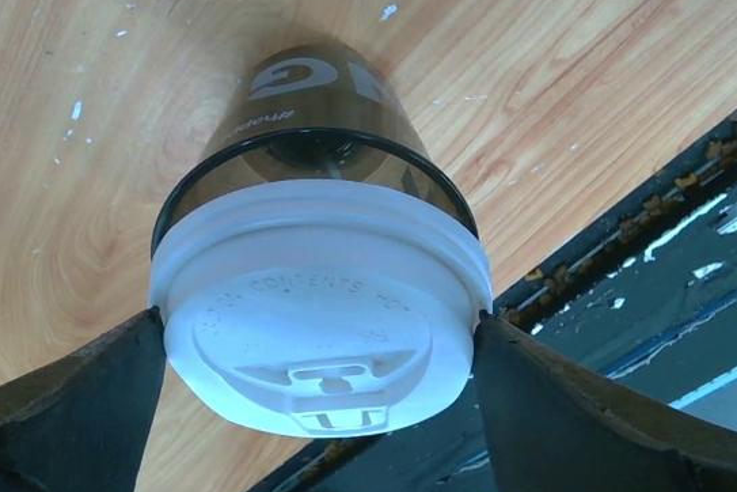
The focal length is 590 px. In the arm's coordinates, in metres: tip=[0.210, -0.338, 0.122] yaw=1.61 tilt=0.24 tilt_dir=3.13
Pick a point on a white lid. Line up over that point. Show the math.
White lid: pixel (323, 290)
Where the gripper would land: (318, 320)
Error right in the image: about 0.001 m
Error up in the image: about 0.022 m
Image right, in the arm's axes = (cos(yaw), sin(yaw)) = (cos(1.61), sin(1.61)) = (-0.039, 0.999)
Image up, in the arm's axes = (-sin(yaw), cos(yaw)) = (-0.999, -0.039)
Move = error right * image right + error up * image up = 0.001 * (-0.039, 0.999) + 0.022 * (-0.999, -0.039) = (-0.022, 0.000) m
Goal = tip + move = (0.210, -0.338) + (-0.022, 0.000) = (0.188, -0.338) m
Length of the move = sqrt((-0.022)^2 + 0.000^2) = 0.022 m
Lined up already (within 0.02 m)? 0.022 >= 0.02, so no
